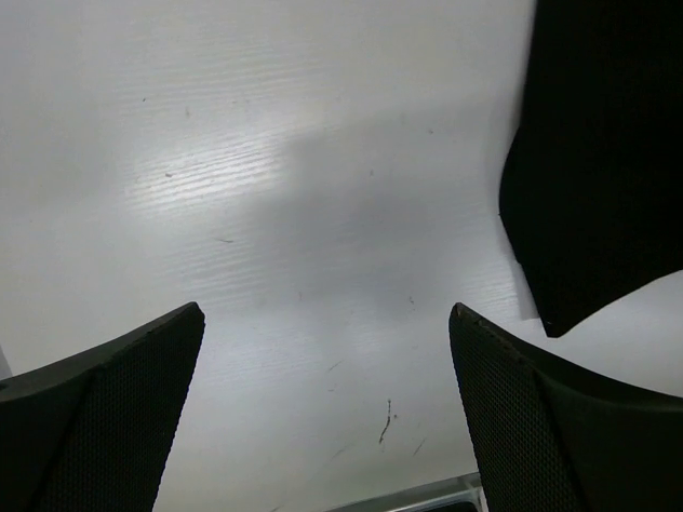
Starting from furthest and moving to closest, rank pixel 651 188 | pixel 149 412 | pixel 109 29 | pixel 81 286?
pixel 651 188
pixel 81 286
pixel 109 29
pixel 149 412

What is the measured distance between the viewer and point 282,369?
0.328 meters

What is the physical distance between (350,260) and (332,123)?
9.8 centimetres

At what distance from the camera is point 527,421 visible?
0.084m

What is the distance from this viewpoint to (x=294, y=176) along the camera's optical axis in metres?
0.298

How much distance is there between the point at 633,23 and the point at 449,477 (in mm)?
378

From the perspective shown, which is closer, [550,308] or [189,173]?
[189,173]

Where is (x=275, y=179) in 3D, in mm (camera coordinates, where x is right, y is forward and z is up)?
(-46, 297, 53)

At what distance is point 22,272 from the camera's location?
29.3 cm

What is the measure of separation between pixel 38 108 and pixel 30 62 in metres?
0.028

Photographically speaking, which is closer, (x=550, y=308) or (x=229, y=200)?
(x=229, y=200)

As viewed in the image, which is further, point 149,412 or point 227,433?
point 227,433

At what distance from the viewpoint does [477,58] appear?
29.3 cm

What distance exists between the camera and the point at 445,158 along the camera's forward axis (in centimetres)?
30.6

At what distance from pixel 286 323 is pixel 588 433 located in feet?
0.884

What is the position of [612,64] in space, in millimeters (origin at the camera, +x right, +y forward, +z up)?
(191, 298, 135)

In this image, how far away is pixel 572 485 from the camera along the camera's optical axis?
0.228 ft

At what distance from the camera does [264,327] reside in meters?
0.319

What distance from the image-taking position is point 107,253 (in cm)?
29.6

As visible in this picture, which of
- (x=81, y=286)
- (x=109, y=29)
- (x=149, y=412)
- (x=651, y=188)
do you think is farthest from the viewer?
(x=651, y=188)

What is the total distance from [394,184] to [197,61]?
156mm

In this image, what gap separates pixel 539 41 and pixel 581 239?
5.81 inches

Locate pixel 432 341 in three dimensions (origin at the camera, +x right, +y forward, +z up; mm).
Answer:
(72, 335, -68)
